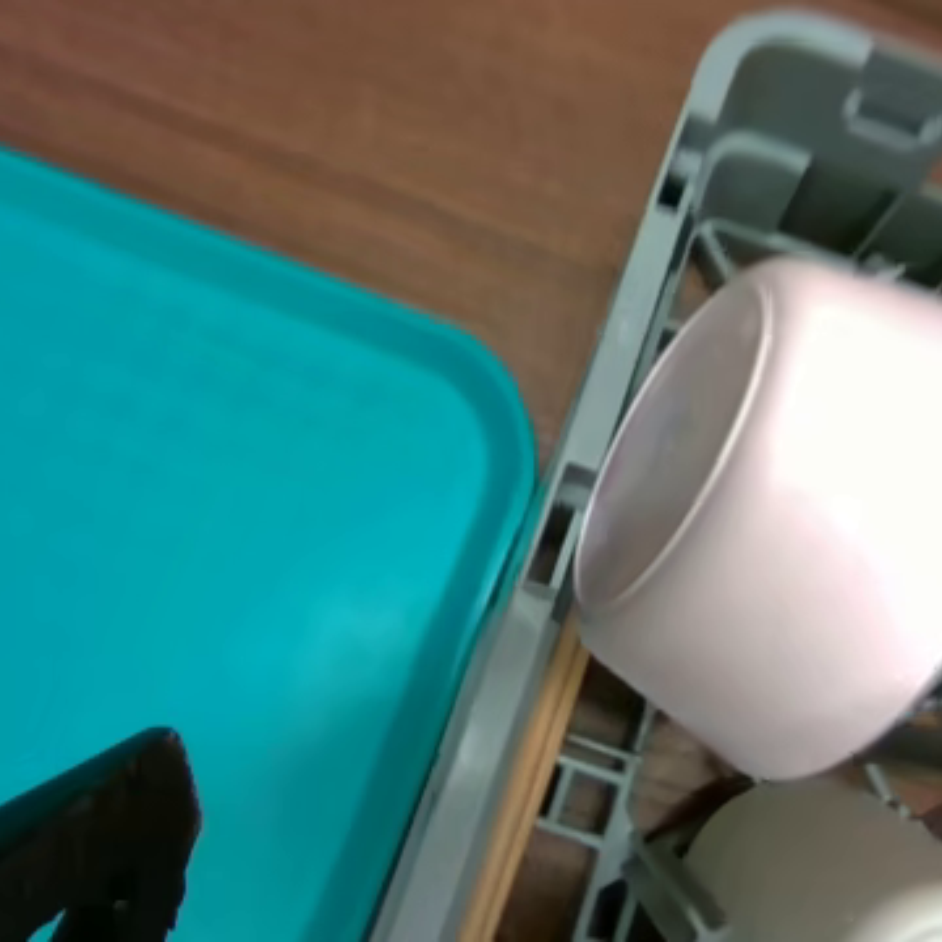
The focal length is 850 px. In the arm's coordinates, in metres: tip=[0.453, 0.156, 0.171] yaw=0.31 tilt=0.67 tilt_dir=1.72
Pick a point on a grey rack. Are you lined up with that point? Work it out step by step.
Grey rack: pixel (825, 121)
Going straight down, the gripper lands at: (540, 724)
Error right in the image ~ 0.077 m
Error up in the image ~ 0.163 m
Image right, in the arm's axes = (cos(yaw), sin(yaw)) = (cos(0.31), sin(0.31)) = (0.952, 0.305)
Image up, in the arm's axes = (-sin(yaw), cos(yaw)) = (-0.305, 0.952)
Move = error right * image right + error up * image up = 0.077 * (0.952, 0.305) + 0.163 * (-0.305, 0.952) = (0.024, 0.179) m
New position = tip + move = (0.453, 0.156) + (0.024, 0.179) = (0.477, 0.335) m
Distance to move = sqrt(0.024**2 + 0.179**2) = 0.181 m
Lined up (within 0.02 m)? 0.181 >= 0.02, so no
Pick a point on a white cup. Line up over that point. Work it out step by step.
White cup: pixel (807, 506)
Going straight down, the gripper lands at: (540, 724)
Error right in the image ~ 0.042 m
Error up in the image ~ 0.040 m
Image right, in the arm's axes = (cos(yaw), sin(yaw)) = (cos(0.31), sin(0.31)) = (0.952, 0.305)
Image up, in the arm's axes = (-sin(yaw), cos(yaw)) = (-0.305, 0.952)
Move = error right * image right + error up * image up = 0.042 * (0.952, 0.305) + 0.040 * (-0.305, 0.952) = (0.028, 0.051) m
New position = tip + move = (0.453, 0.156) + (0.028, 0.051) = (0.481, 0.207) m
Distance to move = sqrt(0.028**2 + 0.051**2) = 0.058 m
Lined up already (within 0.02 m)? 0.058 >= 0.02, so no
